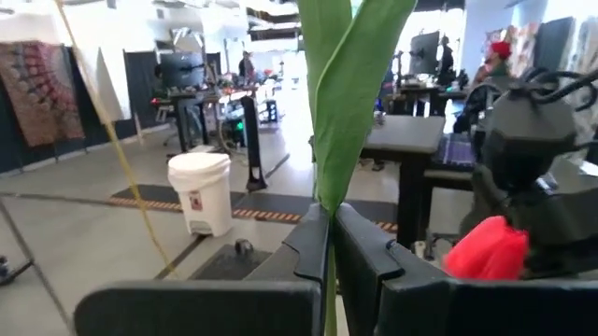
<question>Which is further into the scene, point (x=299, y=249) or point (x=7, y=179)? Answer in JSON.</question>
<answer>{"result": "point (x=7, y=179)"}</answer>
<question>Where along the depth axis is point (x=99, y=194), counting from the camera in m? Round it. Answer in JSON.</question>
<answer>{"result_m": 3.3}</answer>
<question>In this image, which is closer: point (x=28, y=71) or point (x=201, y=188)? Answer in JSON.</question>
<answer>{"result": "point (x=201, y=188)"}</answer>
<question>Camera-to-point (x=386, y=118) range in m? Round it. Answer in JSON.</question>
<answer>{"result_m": 1.5}</answer>
